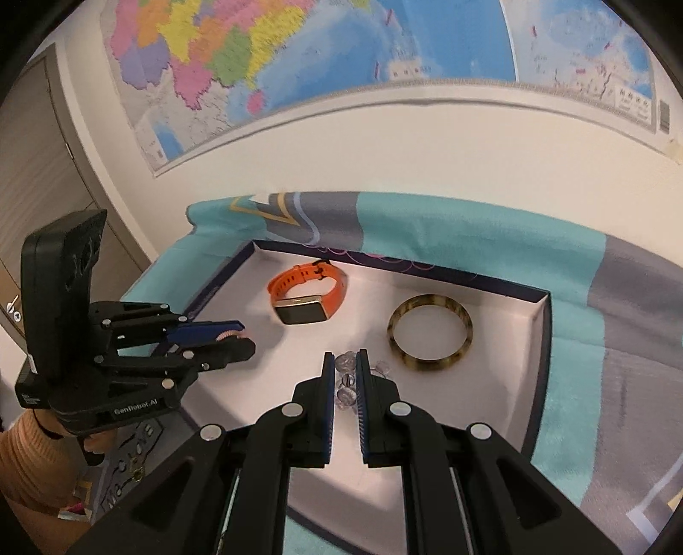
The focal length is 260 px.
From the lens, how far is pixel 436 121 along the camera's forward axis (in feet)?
0.571

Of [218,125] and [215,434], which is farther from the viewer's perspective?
[218,125]

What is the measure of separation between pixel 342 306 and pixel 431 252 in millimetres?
107

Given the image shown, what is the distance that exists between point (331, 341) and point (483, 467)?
0.514 ft

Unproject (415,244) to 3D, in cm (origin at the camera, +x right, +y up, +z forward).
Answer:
(7.3, 5.2, 25.4)

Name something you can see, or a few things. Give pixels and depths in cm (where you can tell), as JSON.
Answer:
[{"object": "orange smartwatch", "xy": [307, 295]}, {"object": "tortoiseshell bangle", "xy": [430, 335]}, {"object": "tray", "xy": [540, 342], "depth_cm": 13.4}, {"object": "clear bead bracelet", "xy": [346, 387]}]

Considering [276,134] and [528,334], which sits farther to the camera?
[276,134]

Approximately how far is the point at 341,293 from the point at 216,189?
0.361m

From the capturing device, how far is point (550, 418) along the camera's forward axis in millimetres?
112

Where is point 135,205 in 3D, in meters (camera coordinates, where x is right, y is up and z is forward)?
(-0.899, 0.389, 0.820)

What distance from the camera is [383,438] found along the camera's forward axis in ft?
0.223

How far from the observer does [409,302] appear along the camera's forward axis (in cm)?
19.5

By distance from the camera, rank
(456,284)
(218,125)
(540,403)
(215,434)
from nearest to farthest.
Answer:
(215,434) < (540,403) < (456,284) < (218,125)

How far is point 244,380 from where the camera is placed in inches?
7.65

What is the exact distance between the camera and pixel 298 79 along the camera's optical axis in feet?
0.643

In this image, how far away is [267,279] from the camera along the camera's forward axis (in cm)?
27.0

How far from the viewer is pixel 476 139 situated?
16.7 centimetres

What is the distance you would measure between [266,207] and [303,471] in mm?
325
